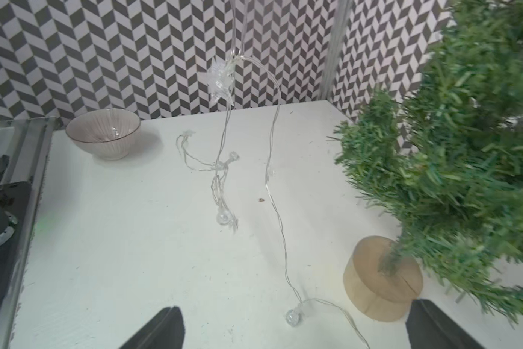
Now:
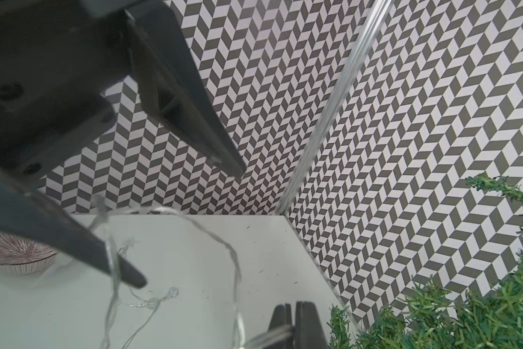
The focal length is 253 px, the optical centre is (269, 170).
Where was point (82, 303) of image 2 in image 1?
[162, 173]
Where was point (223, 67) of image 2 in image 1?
out of view
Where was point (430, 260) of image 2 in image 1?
hidden
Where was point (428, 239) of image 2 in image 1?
hidden
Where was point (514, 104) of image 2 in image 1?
out of view
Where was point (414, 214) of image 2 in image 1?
hidden
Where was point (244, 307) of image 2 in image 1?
[299, 166]
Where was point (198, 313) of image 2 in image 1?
[258, 173]
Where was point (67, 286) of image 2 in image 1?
[148, 165]
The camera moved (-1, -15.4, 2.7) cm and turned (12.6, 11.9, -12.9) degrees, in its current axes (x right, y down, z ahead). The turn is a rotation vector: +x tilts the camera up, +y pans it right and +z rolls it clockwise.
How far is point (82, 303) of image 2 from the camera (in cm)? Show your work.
Same point in image 1: (162, 173)
Lens distortion: small, but non-square pixels can throw off triangulation
Depth by eye: about 41.5 cm
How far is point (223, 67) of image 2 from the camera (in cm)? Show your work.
Same point in image 1: out of view, so can't triangulate
Depth by eye: about 56.6 cm
